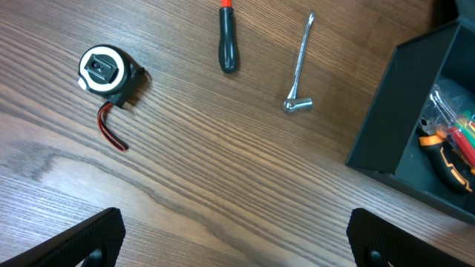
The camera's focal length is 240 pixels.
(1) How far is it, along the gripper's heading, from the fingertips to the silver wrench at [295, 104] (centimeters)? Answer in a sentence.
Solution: Along the tool axis, the silver wrench at [295, 104] sits beyond the tool tip by 20.9 cm.
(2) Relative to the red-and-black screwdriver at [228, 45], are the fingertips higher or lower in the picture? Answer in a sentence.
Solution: In the picture, the fingertips appear lower than the red-and-black screwdriver at [228, 45].
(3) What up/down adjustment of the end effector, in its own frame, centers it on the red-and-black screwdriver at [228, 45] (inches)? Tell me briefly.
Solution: You'd move 1.7 in up.
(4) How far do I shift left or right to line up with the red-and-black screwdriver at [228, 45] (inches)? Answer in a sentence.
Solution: The TCP must translate sideways to align with the red-and-black screwdriver at [228, 45], by 0.4 in to the left.
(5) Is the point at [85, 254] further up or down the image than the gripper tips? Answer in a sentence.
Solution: In the image, the point at [85, 254] appears further down.
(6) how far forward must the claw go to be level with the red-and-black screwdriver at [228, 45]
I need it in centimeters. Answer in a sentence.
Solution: Only counting the approach direction, the red-and-black screwdriver at [228, 45] is forward of the fingertip plane by 22.2 cm.
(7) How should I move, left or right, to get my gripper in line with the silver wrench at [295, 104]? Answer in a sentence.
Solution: The side of the gripper that the silver wrench at [295, 104] is on is the right.
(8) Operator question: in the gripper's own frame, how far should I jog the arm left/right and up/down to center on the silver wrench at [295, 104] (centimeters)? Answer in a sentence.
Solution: It's 7.1 cm to the right and 2.4 cm down in the gripper's frame.
